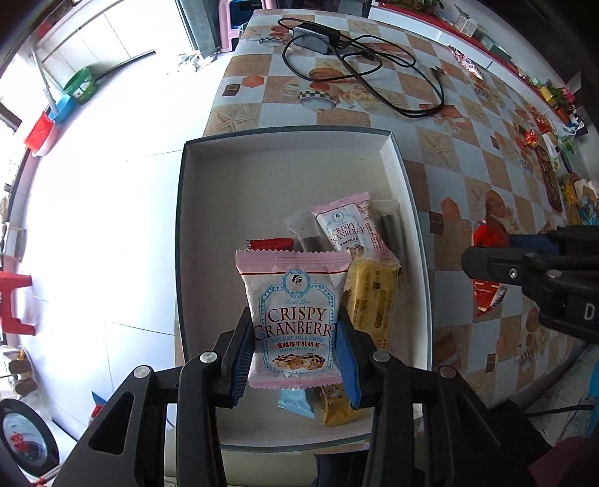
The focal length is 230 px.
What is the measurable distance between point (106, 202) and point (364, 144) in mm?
1134

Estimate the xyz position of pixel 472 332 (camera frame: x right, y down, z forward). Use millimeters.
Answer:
(214, 92, 204)

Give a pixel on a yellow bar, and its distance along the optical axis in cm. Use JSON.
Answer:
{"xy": [371, 300], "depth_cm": 17.2}

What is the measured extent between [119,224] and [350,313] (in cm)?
102.7

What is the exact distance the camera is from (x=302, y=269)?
11.1 centimetres

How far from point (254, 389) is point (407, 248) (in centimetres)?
19.5

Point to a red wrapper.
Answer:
(270, 244)

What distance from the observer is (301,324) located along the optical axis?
0.345 ft

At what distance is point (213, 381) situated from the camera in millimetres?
69

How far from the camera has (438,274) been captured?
0.213 metres

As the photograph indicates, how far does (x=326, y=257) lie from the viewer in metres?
0.114

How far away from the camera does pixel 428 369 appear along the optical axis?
0.164 metres

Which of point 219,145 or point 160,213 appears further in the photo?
point 160,213

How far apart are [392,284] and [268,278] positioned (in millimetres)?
116

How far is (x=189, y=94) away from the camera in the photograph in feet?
2.937

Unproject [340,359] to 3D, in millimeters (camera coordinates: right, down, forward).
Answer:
(21, 46, 94)

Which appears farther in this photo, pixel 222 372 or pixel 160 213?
pixel 160 213

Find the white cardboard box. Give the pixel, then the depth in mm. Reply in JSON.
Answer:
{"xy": [406, 210], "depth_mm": 196}

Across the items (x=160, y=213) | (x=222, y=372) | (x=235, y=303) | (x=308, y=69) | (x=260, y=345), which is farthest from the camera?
(x=160, y=213)

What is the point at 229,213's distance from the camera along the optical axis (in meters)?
0.208
